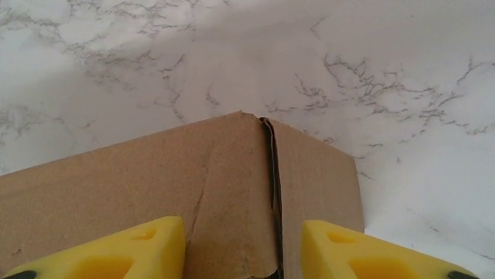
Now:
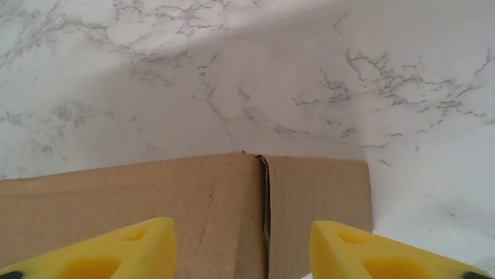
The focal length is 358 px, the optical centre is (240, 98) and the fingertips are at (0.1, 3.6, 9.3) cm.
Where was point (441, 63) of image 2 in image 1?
[422, 70]
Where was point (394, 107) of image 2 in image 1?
[375, 116]
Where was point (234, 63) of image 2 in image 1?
[202, 66]
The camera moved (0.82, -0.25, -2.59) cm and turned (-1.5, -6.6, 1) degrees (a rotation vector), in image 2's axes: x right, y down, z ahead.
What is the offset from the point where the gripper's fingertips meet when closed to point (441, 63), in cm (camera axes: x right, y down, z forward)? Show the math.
In image 1: (422, 70)
Lens distortion: small
Without the rotation = (422, 70) rotated by (1.5, 6.6, -1) degrees = (477, 54)
Parallax in x = 477 - 441 = 36 px
Pixels from centre = 477 - 240 = 237 px
Depth = (focal length · move right - pixels from centre · move ahead) / parallax = (358 · 0.82 - 237 · (-2.59)) / 36 = (293.56 - (-613.83)) / 36 = 907.39 / 36 = 25.2 cm
Right of the camera = (x - centre x) · depth / focal length = (441 - 240) · 25.2 / 358 = 14.1 cm
Down from the camera = (y - centre y) · depth / focal length = (63 - 98) · 25.2 / 358 = -2.5 cm
Offset = (right, down, depth) - fingertips = (14.1, -2.5, 25.2) - (0.1, 3.6, 9.3) = (14.0, -6.1, 15.9) cm
Would the fingertips close on that exact spot? no
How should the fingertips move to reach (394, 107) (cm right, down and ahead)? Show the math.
In image 1: (375, 116)
Lens distortion: small
Without the rotation = (375, 116) rotated by (1.5, 6.6, -1) degrees = (425, 104)
Parallax in x = 425 - 394 = 31 px
Pixels from centre = 425 - 240 = 185 px
Depth = (focal length · move right - pixels from centre · move ahead) / parallax = (358 · 0.82 - 185 · (-2.59)) / 31 = (293.56 - (-479.15)) / 31 = 772.71 / 31 = 24.9 cm
Right of the camera = (x - centre x) · depth / focal length = (394 - 240) · 24.9 / 358 = 10.7 cm
Down from the camera = (y - centre y) · depth / focal length = (107 - 98) · 24.9 / 358 = 0.6 cm
Offset = (right, down, depth) - fingertips = (10.7, 0.6, 24.9) - (0.1, 3.6, 9.3) = (10.6, -3.0, 15.6) cm
Would the fingertips close on that exact spot? no
